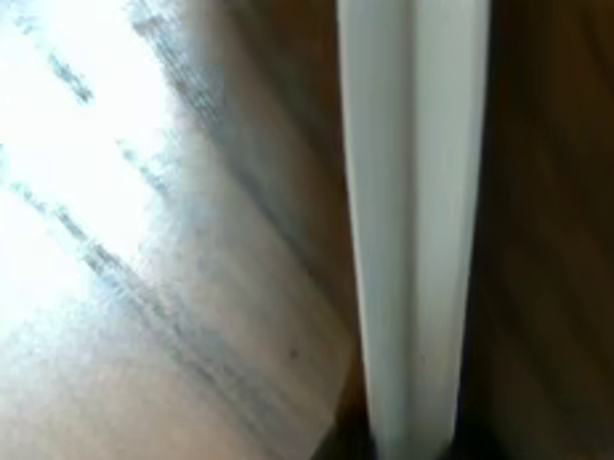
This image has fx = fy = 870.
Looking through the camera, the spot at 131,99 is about 7.7 centimetres away.
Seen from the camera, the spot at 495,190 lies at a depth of 7.9 centimetres.
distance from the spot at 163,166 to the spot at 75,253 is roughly 1.4 centimetres
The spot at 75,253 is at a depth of 8.7 centimetres.
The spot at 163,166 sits 8.1 centimetres from the camera.
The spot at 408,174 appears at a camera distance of 7.7 centimetres.
